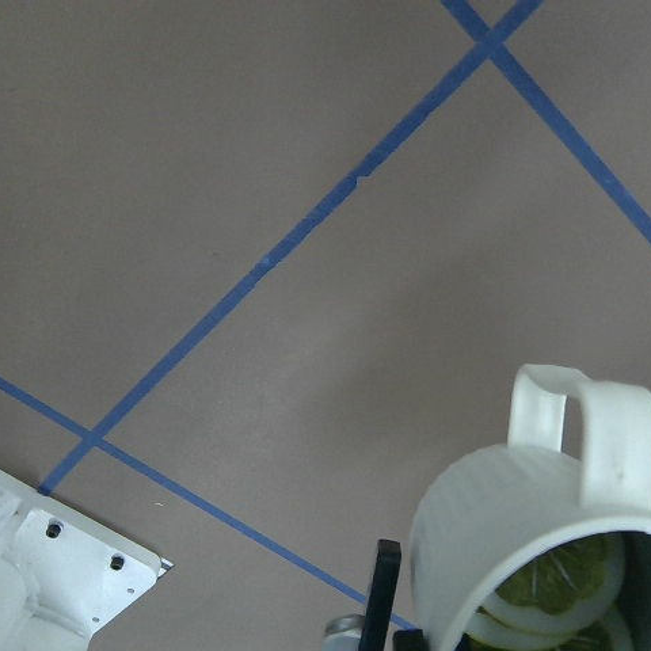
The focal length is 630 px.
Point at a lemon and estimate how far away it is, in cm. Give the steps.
Pixel: (563, 590)
Endpoints: (501, 621), (624, 560)
Span in the image = √((624 − 501)² + (621 − 560)²) = 137 px
Physical span ≈ 4.5 cm
Distance from the camera = focal length × physical span / span in the image = 630 × 4.5 / 137 = 20.7 cm
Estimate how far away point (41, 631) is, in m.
0.53
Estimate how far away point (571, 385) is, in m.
0.18
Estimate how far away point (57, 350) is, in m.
0.43
